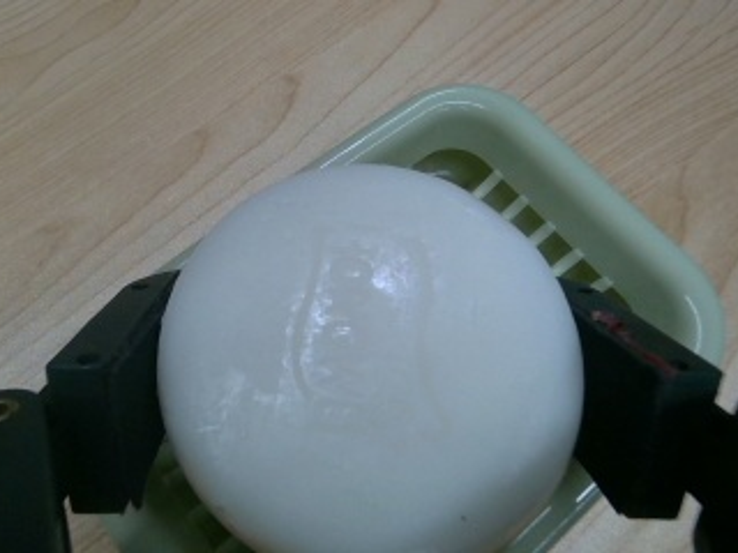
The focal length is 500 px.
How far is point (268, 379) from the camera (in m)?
0.067
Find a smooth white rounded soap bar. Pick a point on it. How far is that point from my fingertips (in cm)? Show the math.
Where the fingertips would meet: pixel (347, 310), depth ≈ 11.4 cm
Smooth white rounded soap bar: pixel (370, 365), depth ≈ 6.6 cm
Forward = object depth - fingertip depth = 6.6 - 11.4 = -4.8 cm
Right of the fingertips ≈ -0.1 cm
Down from the fingertips ≈ 0.4 cm
Straight-line distance = √(forward² + right² + down²) = √((-4.8)² + (-0.1)² + 0.4²) = 4.8 cm
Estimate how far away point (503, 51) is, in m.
0.159
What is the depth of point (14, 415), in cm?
6.3
